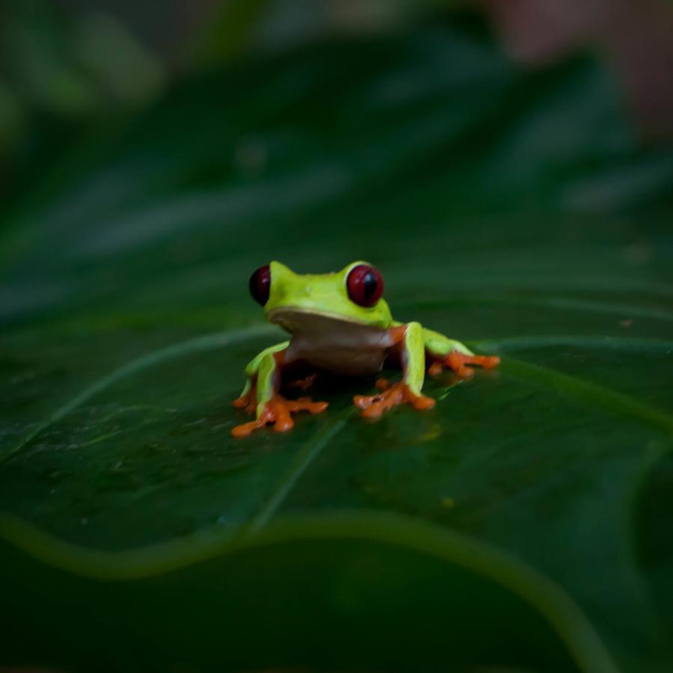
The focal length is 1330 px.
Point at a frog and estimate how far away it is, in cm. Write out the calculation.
Location: (341, 345)
Endpoints: (262, 350), (498, 359)
Size in pixels = sqrt((498 - 262)^2 + (359 - 350)^2) = 236 px
True size ≈ 3.4 cm
Depth = focal length * true size / size in pixels = 1330 * 3.4 / 236 = 19.2 cm
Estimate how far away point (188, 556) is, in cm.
13.1
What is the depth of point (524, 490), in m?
0.147
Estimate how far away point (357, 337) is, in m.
0.196
